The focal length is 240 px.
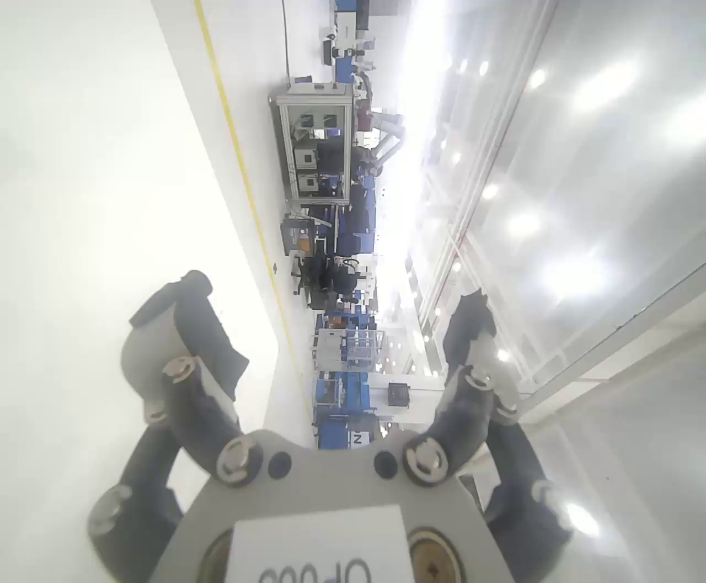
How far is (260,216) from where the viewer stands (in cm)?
248.7

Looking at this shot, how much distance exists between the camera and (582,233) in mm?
3501

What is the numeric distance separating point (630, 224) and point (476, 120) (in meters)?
3.468

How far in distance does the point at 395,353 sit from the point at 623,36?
693.0 centimetres

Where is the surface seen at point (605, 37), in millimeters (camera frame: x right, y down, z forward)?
(3280, -3104, 3019)

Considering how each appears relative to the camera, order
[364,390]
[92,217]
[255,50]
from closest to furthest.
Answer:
[92,217] → [255,50] → [364,390]

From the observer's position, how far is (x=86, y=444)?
0.254 meters

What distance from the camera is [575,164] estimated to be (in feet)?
11.459

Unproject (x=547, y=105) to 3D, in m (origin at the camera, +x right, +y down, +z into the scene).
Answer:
(3.237, -2.869, 3.823)

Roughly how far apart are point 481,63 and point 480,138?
4.390 feet

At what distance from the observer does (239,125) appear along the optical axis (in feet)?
6.674

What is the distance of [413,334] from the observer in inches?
293.51

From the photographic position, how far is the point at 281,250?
3264 mm

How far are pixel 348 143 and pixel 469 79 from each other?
4.262 meters

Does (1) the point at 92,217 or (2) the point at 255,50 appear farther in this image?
(2) the point at 255,50

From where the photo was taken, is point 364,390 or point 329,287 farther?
point 364,390

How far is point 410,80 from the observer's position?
504.2 cm
